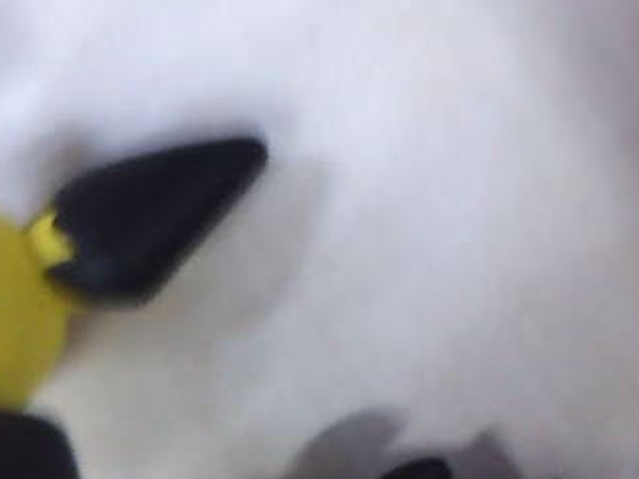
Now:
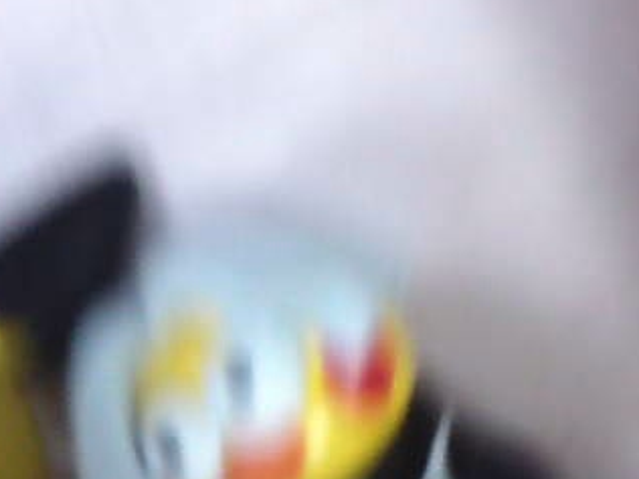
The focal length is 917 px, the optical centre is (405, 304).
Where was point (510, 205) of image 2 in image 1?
[464, 73]
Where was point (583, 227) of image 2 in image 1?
[536, 88]
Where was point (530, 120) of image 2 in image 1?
out of view
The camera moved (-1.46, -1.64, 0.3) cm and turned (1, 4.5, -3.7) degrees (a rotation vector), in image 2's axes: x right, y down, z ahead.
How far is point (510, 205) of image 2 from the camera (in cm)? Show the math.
Match in image 1: (464, 73)
Lens distortion: small
With the camera's turn undone = (464, 73) rotated by (-1, -4.5, 3.7) degrees = (406, 92)
Parallax in y = 92 - 205 = -113 px
Pixels from centre = 92 - 304 = -212 px
Depth = (focal length * move down - pixels from centre * move ahead) / parallax = (917 * (-1.64) - (-212) * 0.3) / (-113) = (-1503.88 - (-63.6)) / (-113) = -1440.28 / (-113) = 12.7 cm
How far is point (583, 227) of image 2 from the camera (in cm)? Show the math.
Match in image 1: (536, 88)
Lens distortion: small
With the camera's turn undone = (536, 88) rotated by (-1, -4.5, 3.7) degrees = (476, 113)
Parallax in y = 113 - 227 = -114 px
Pixels from centre = 113 - 304 = -191 px
Depth = (focal length * move down - pixels from centre * move ahead) / parallax = (917 * (-1.64) - (-191) * 0.3) / (-114) = (-1503.88 - (-57.3)) / (-114) = -1446.58 / (-114) = 12.7 cm
